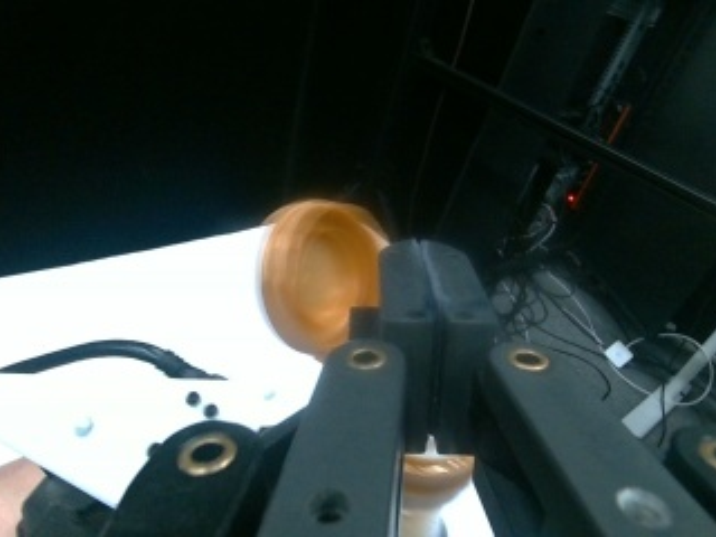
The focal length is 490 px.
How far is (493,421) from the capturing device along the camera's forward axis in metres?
0.073

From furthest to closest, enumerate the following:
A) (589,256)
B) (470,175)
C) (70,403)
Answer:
(589,256) → (470,175) → (70,403)

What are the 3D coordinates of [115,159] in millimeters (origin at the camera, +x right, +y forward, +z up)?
(-513, 1051, 230)

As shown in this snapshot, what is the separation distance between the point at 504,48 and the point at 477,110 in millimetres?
176

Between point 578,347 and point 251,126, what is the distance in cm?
128.1

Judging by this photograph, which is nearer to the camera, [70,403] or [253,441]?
[253,441]

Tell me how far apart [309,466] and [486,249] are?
1.578m

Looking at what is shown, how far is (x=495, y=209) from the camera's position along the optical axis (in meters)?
1.488

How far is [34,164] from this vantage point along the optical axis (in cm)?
96.8

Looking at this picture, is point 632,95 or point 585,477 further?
point 632,95

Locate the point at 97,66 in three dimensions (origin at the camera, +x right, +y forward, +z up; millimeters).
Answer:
(-489, 931, 381)

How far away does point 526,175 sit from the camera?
56.18 inches

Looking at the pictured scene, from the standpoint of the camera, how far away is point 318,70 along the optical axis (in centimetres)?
120.6

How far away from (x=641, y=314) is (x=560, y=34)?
3.216ft

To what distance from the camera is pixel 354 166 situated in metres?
1.452

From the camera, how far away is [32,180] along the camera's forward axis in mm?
982

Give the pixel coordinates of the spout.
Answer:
(430,470)

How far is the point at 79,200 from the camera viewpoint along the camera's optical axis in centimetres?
105.6
